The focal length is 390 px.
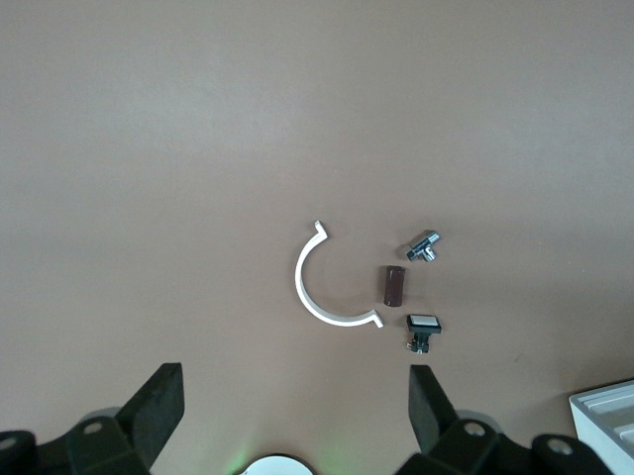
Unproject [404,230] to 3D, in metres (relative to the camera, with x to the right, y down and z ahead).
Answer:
(0.134, -0.018, 0.610)

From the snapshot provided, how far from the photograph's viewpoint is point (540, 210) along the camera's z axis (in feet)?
1.951

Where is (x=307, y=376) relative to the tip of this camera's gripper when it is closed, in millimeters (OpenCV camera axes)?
(-12, 174, 506)

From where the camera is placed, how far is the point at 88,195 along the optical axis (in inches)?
24.47

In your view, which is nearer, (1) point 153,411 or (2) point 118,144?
(1) point 153,411

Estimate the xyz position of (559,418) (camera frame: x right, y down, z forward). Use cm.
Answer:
(41.8, 30.9, 66.5)

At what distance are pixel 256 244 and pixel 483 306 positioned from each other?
0.387 meters

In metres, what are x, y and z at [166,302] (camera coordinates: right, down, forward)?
(-0.262, 0.104, 0.653)

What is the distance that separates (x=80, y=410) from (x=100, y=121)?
0.522 m

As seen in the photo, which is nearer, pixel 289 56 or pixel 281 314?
pixel 289 56

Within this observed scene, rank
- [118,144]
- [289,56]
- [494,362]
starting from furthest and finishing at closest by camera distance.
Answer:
[494,362]
[118,144]
[289,56]

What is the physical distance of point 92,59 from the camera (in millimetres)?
578

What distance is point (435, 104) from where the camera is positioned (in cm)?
57.0

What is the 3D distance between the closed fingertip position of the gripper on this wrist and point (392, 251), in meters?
0.473

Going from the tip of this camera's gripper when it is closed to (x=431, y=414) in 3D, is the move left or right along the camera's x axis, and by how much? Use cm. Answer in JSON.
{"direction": "right", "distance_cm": 4.5}

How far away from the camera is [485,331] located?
63.9 cm

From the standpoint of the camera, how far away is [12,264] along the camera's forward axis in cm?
65.2

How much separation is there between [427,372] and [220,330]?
564 millimetres

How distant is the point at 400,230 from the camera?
610 millimetres

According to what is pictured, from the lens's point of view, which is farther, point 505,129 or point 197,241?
point 197,241

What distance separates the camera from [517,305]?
2.057 ft

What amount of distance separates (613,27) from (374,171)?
386 mm

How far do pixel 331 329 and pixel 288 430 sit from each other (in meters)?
0.215

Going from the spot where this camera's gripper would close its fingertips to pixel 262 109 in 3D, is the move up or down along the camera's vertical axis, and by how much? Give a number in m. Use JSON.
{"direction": "up", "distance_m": 0.264}

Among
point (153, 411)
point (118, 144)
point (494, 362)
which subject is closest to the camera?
point (153, 411)

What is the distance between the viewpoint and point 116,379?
2.258ft

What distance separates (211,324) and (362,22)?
53.2cm
